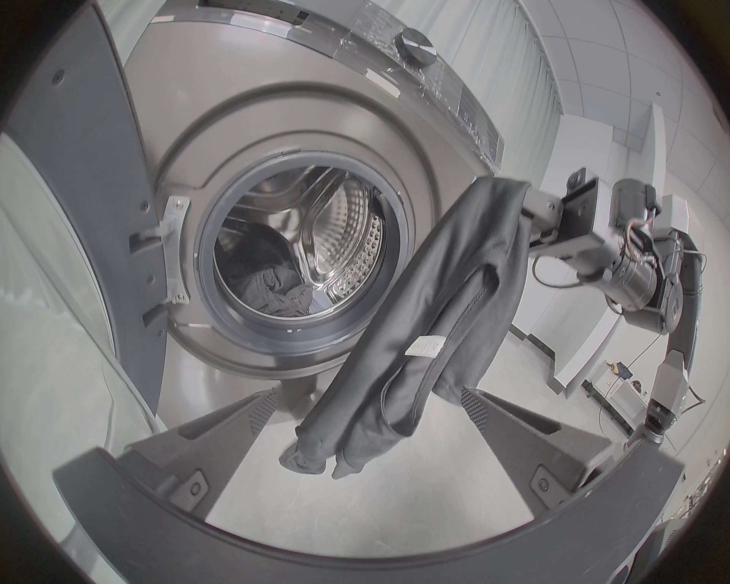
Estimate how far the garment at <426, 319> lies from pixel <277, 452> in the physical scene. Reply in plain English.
A string stretched from pixel <277, 452> to the garment at <426, 319> would measure 51.7 centimetres.
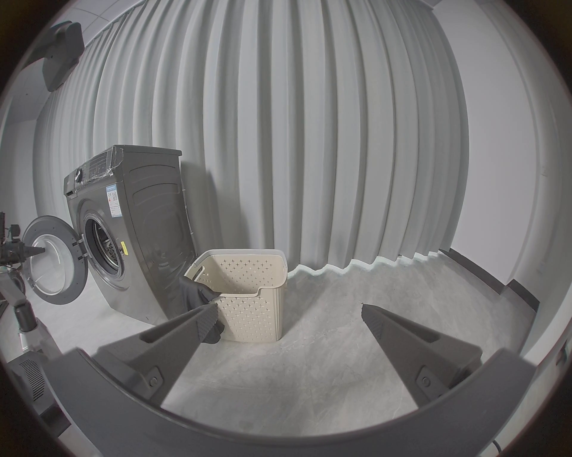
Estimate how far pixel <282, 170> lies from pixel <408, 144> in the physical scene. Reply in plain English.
A string stretched from pixel <408, 144> to pixel <282, 170> would measure 84.8 centimetres.
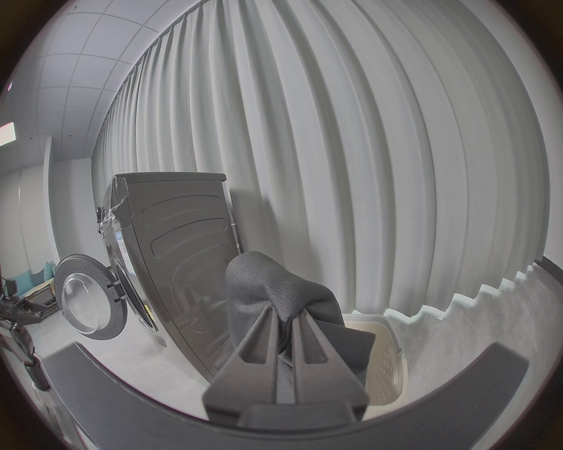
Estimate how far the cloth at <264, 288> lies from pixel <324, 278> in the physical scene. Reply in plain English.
A string stretched from pixel <324, 278> to the cloth at <264, 288> would measure 71.0 centimetres.
